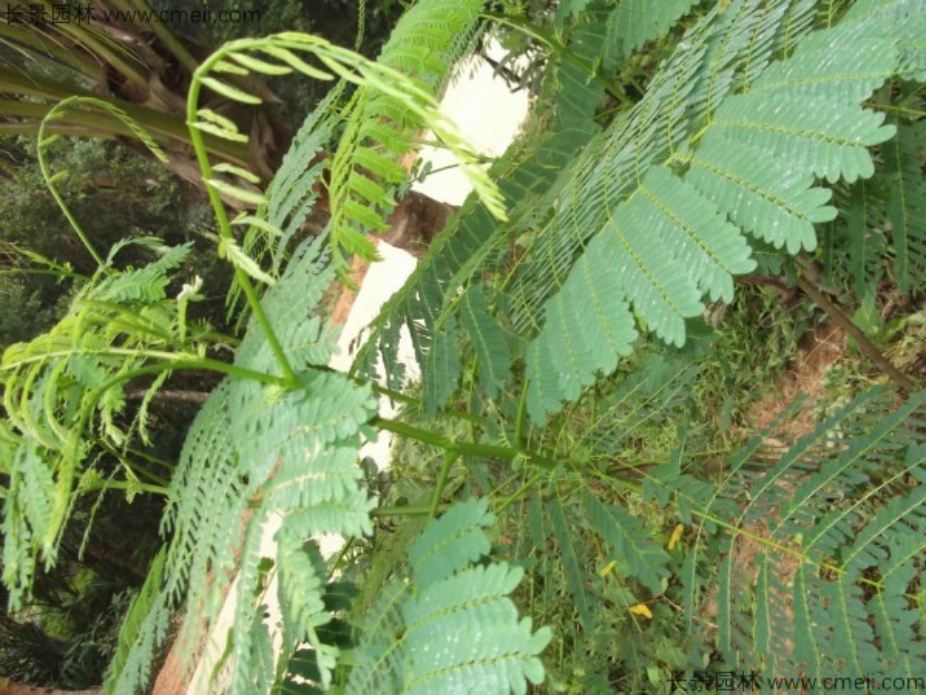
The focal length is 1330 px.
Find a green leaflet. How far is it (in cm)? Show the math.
Pixel: (571, 566)
Edge pixels: (551, 499), (591, 629)
Apparent span = √((591 - 551)² + (629 - 499)²) = 136 px
Real span ≈ 6.4 cm
Distance from the camera = focal length × real span / apparent span = 1330 × 6.4 / 136 = 62.6 cm
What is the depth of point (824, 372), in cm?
74.5
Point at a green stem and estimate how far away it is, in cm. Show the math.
Pixel: (227, 224)
Edge pixels: (196, 70), (289, 385)
Apparent span = √((289 - 196)² + (385 - 70)²) = 328 px
Real span ≈ 10.7 cm
Distance from the camera = focal length × real span / apparent span = 1330 × 10.7 / 328 = 43.4 cm
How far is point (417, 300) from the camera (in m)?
0.610
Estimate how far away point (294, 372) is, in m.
0.467
